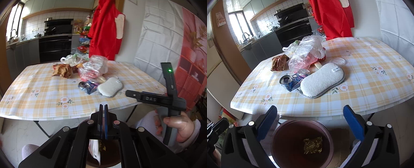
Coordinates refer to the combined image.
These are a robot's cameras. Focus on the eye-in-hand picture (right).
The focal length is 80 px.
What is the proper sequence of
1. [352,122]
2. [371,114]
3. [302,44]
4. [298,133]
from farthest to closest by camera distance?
[371,114]
[298,133]
[302,44]
[352,122]

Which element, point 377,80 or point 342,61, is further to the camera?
point 342,61

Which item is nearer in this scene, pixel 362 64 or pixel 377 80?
pixel 377 80

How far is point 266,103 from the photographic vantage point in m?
0.294

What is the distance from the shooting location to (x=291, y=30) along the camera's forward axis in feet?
5.586

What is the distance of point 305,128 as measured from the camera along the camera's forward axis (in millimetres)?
375

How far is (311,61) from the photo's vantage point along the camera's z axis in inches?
12.98

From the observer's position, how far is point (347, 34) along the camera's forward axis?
528mm

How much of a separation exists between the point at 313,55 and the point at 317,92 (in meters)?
0.154

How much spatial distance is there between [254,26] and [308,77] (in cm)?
317.2

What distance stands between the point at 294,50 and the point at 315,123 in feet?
1.732

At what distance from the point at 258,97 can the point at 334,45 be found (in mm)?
532

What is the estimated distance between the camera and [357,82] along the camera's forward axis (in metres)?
0.238

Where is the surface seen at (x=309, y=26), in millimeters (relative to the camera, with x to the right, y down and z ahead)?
(-27, -1367, 1614)

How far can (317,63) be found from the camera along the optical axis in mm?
344

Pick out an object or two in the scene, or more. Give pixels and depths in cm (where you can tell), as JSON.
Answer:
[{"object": "bin", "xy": [302, 145]}, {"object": "small clear lid", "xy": [337, 61]}, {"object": "crumpled gold wrapper", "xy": [312, 145], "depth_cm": 40.9}, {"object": "crushed blue can", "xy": [290, 82], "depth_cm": 29.7}, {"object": "white sponge", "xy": [322, 81], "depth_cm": 25.6}, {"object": "clear plastic bag", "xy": [306, 56]}]

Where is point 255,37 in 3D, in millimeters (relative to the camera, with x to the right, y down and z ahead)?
(-1818, -1522, 1929)

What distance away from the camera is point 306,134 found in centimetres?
42.0
